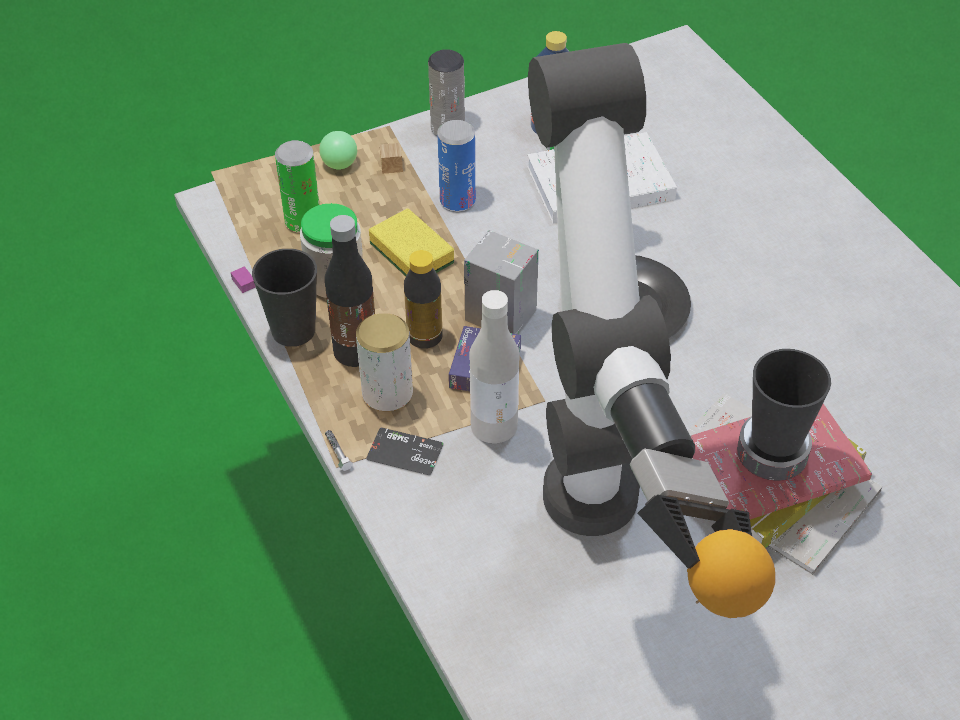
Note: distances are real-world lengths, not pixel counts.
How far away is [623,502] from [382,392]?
13.28 inches

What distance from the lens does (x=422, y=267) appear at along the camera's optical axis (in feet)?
5.91

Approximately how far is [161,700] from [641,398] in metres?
1.34

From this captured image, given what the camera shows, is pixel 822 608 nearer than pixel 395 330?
Yes

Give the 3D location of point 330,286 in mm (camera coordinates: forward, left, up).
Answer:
(1781, 187, 92)

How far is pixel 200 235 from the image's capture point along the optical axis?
2.05 meters

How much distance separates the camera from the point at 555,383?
6.111 feet

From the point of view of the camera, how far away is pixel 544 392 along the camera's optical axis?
1.85 m

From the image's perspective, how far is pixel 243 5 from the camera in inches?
144.37

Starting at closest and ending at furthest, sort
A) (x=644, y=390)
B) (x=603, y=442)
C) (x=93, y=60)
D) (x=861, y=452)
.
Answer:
(x=644, y=390)
(x=603, y=442)
(x=861, y=452)
(x=93, y=60)

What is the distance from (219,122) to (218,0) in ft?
1.63

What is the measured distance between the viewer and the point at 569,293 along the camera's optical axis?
4.961ft

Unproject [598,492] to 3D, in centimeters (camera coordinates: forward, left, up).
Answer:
(167.5, -14.0, -15.6)

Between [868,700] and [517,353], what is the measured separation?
55.8 cm

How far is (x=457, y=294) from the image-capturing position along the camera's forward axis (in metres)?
1.97

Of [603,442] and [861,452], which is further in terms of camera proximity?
[861,452]

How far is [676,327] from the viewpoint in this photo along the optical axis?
1.91m

